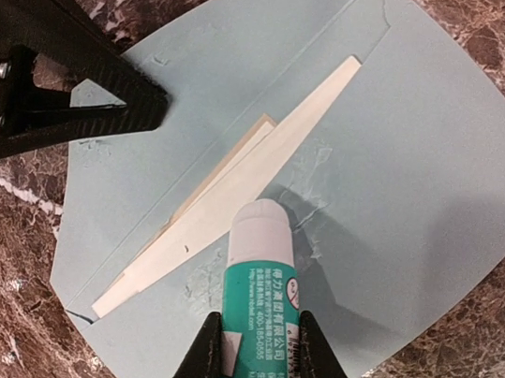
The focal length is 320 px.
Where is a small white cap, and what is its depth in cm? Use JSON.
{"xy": [259, 234], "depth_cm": 9.7}
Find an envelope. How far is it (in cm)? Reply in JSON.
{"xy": [420, 178], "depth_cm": 10.4}
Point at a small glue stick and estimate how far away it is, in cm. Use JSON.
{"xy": [261, 349], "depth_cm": 7.1}
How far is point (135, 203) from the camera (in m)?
0.131
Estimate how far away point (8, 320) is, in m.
0.161
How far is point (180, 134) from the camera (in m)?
0.125
